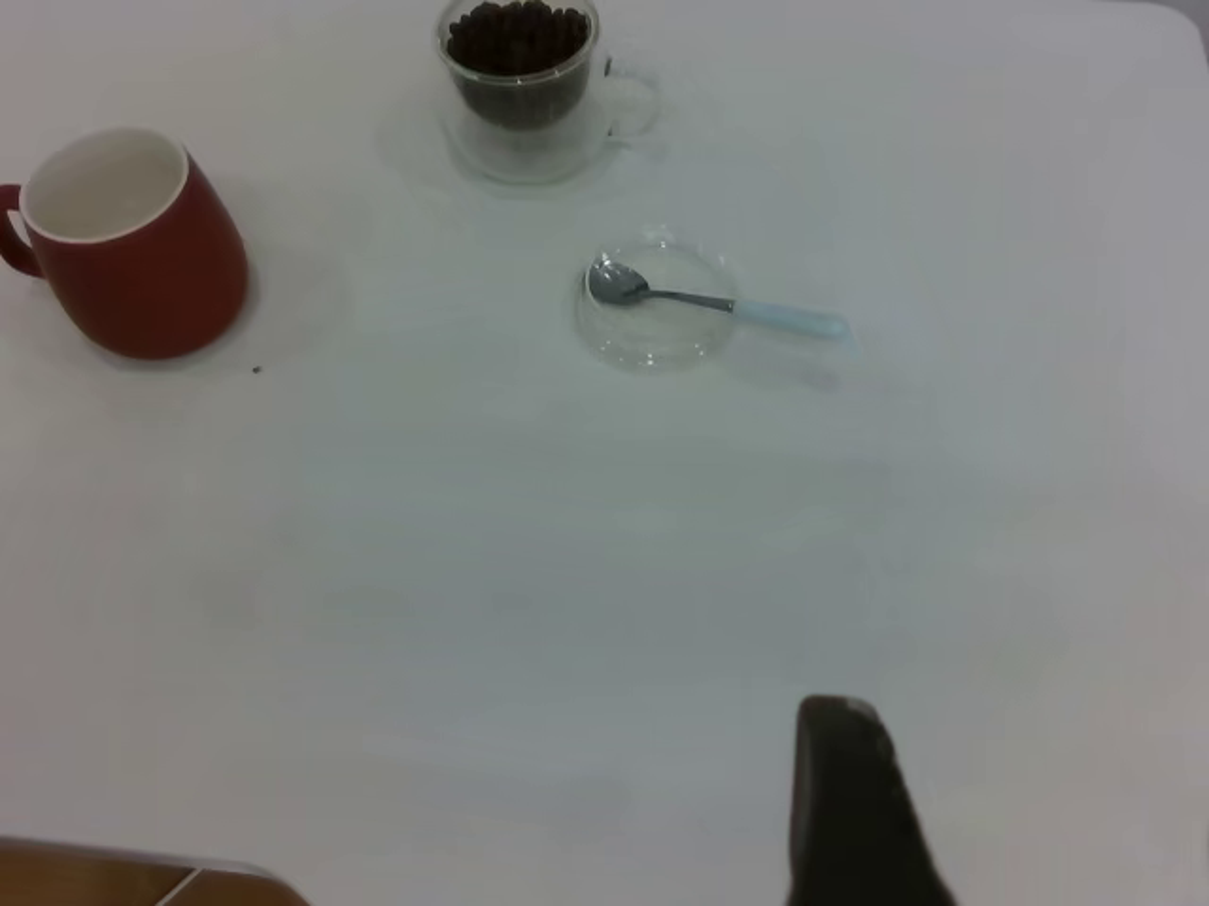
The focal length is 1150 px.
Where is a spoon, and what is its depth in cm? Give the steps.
Position in the image: (614, 284)
Edge pixels: (587, 275), (840, 339)
Apparent size = √((840 − 587)² + (339 − 275)²) = 261 px
Physical size ≈ 13.6 cm
Depth = focal length × physical size ÷ apparent size = 1150 × 13.6 ÷ 261 = 59.9 cm
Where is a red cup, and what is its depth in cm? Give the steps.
Position in the image: (136, 244)
Edge pixels: (57, 294), (217, 196)
Apparent size = √((217 − 57)² + (294 − 196)²) = 188 px
Physical size ≈ 8.8 cm
Depth = focal length × physical size ÷ apparent size = 1150 × 8.8 ÷ 188 = 53.8 cm
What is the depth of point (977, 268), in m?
0.602
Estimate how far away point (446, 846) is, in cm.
45.9
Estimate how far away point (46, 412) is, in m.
0.575
